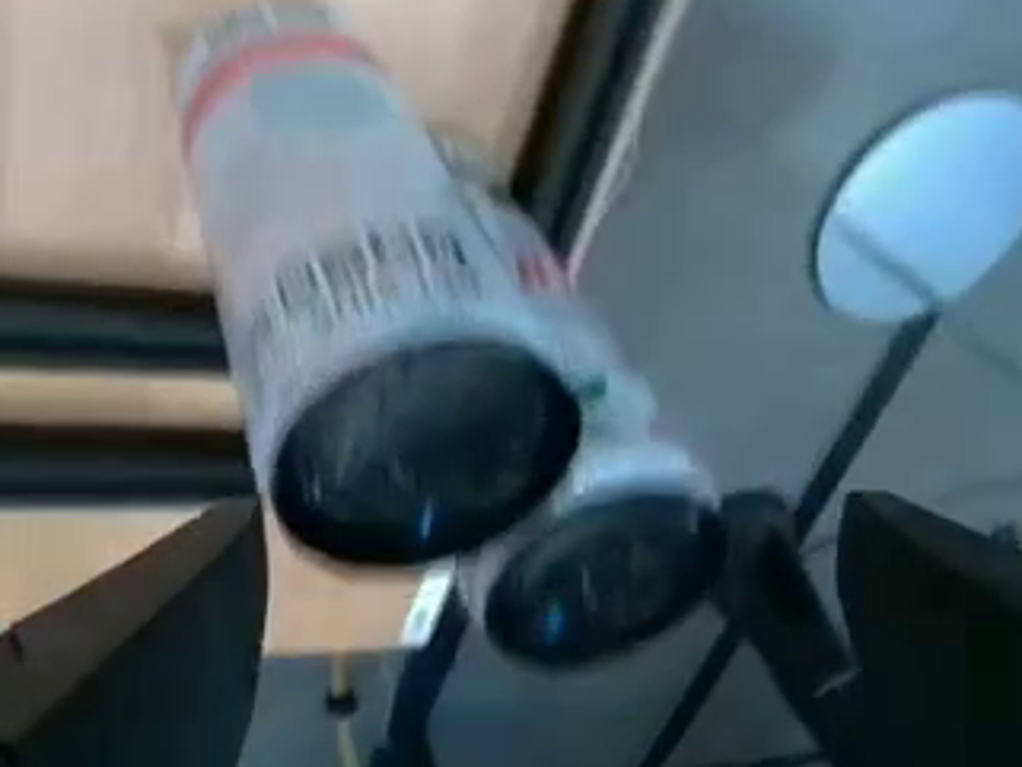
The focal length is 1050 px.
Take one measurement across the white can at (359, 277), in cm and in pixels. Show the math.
Real size ≈ 5.2 cm
Edge pixels: (230, 352), (476, 211)
Size in pixels = √((476 - 230)² + (352 - 211)²) = 284 px
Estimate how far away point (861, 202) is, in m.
1.450
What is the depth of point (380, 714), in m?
2.000
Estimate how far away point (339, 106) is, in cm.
22.3
